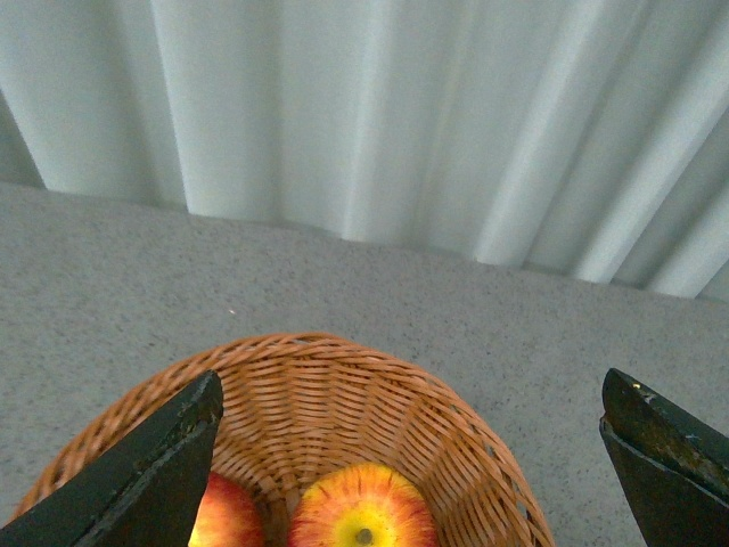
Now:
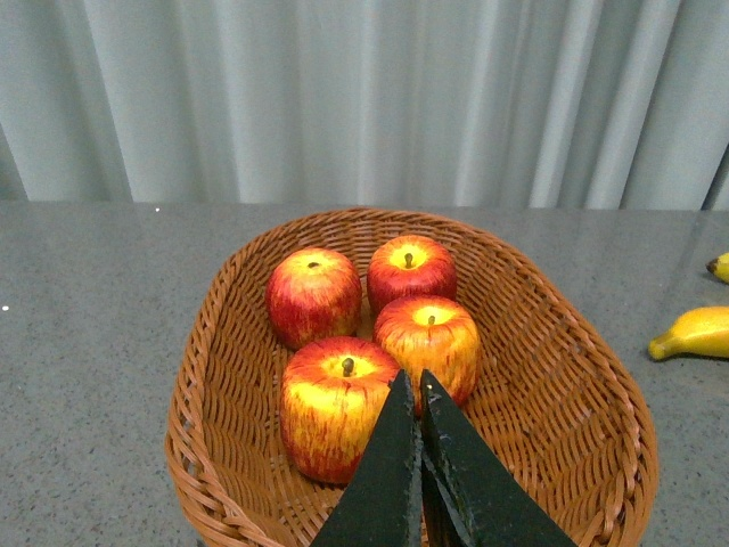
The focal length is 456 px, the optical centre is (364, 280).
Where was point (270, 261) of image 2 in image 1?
hidden
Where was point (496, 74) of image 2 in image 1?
[572, 99]
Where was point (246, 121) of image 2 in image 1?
[192, 111]
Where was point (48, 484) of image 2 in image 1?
out of view
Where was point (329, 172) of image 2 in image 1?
[313, 184]
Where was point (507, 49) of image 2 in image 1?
[600, 62]
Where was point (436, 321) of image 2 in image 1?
out of view
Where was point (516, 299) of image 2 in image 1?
out of view
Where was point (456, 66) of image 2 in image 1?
[514, 72]
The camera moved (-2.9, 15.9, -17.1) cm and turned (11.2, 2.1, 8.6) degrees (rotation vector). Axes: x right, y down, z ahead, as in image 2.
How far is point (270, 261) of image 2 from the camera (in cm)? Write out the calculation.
Same point in image 1: hidden, so can't triangulate
Depth ≈ 37.8 cm
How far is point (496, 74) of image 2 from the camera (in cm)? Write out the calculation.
Same point in image 1: (572, 99)
Lens distortion: small
With the camera's turn undone = (572, 99) rotated by (-11.2, -2.1, -8.6) degrees = (520, 172)
Disparity in y = 172 - 74 = 98 px
Pixels from centre = 172 - 280 = -108 px
Depth = (focal length × move down - pixels from centre × move ahead) / disparity = (456 × 15.9 - (-108) × (-17.1)) / 98 = (7250.4 - 1846.8) / 98 = 5403.6 / 98 = 55.1 cm
